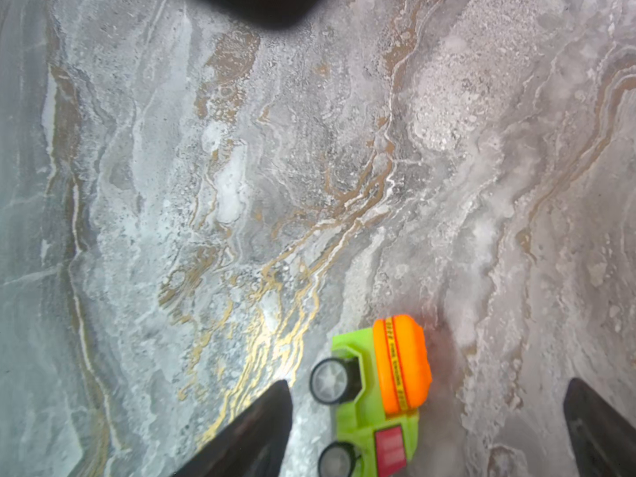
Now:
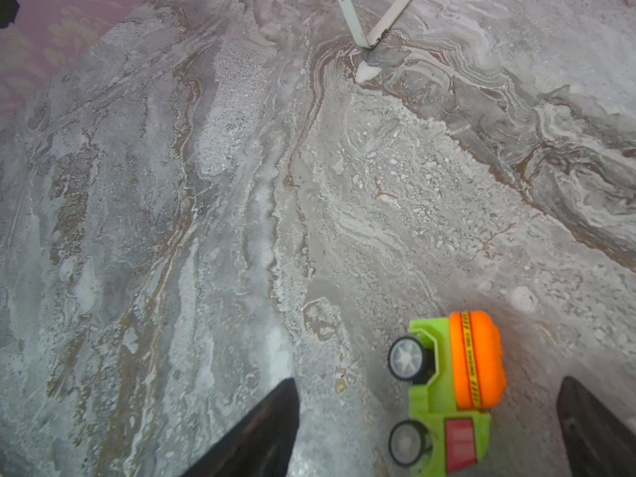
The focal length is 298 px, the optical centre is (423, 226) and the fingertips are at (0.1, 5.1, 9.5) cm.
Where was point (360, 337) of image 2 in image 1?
out of view
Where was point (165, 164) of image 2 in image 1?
[368, 76]
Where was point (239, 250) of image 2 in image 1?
[433, 292]
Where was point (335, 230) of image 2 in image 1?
[564, 367]
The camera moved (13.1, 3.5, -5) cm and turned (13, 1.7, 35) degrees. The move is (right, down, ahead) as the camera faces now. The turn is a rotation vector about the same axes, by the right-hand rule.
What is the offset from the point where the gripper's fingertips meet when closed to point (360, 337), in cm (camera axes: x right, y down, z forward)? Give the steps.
Match in image 1: out of view, so can't triangulate
Estimated depth ≈ 13.5 cm
Right of the camera ≈ -2.9 cm
Down from the camera ≈ 4.7 cm
From the fingertips = (right, down, depth) − fingertips = (-2.9, 4.7, 13.5) − (0.1, 5.1, 9.5) = (-3.0, -0.4, 4.0) cm
Would the fingertips close on that exact spot? no
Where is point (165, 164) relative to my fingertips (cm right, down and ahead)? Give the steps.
Match in image 1: (368, 76)
Lens distortion: small
Corrected for the turn = (368, 76) rotated by (-13, -1.7, -35) degrees = (311, 205)
Disparity in x = 311 − 165 = 146 px
Pixels from centre = 311 − 423 = -112 px
Depth = (focal length × move right − pixels from centre × move ahead) ÷ disparity = (298 × 13.1 − (-112) × (-5)) ÷ 146 = (3903.8 − 560) ÷ 146 = 3343.8 ÷ 146 = 22.9 cm
Right of the camera ≈ -19.9 cm
Down from the camera ≈ -4.4 cm
From the fingertips = (right, down, depth) − fingertips = (-19.9, -4.4, 22.9) − (0.1, 5.1, 9.5) = (-20.0, -9.5, 13.4) cm
Would the fingertips close on that exact spot? no
